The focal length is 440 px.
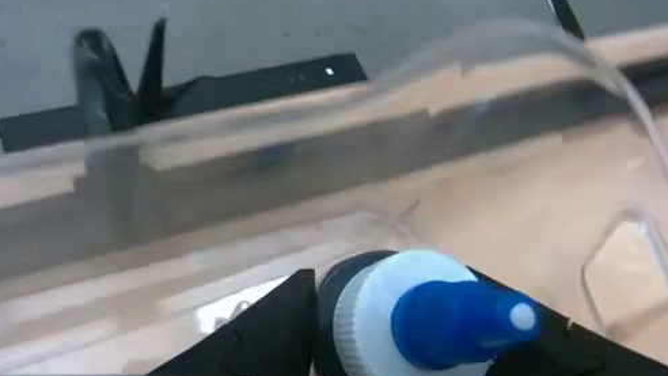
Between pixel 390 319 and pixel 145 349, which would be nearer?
pixel 390 319

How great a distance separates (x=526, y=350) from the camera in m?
0.068

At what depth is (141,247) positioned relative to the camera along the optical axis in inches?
6.61

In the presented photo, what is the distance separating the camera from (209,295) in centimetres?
16.6

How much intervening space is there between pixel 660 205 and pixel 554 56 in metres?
0.095

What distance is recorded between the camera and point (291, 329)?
0.244ft

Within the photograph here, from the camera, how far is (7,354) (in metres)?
0.148

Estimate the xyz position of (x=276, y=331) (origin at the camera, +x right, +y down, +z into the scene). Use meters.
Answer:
(-0.009, 0.023, 0.071)

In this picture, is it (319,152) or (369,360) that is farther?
(319,152)

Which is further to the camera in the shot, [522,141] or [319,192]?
[522,141]

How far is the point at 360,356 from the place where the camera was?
7.3cm

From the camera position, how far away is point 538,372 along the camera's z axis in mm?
65

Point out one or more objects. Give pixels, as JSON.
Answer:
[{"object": "clear plastic bin", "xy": [617, 110]}]

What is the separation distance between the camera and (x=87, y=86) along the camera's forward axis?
147 mm

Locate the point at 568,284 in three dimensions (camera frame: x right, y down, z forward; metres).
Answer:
(0.108, 0.044, 0.196)

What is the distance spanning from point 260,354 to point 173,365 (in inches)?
0.47

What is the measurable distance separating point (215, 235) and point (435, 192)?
97 mm

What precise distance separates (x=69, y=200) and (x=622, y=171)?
24.9 cm
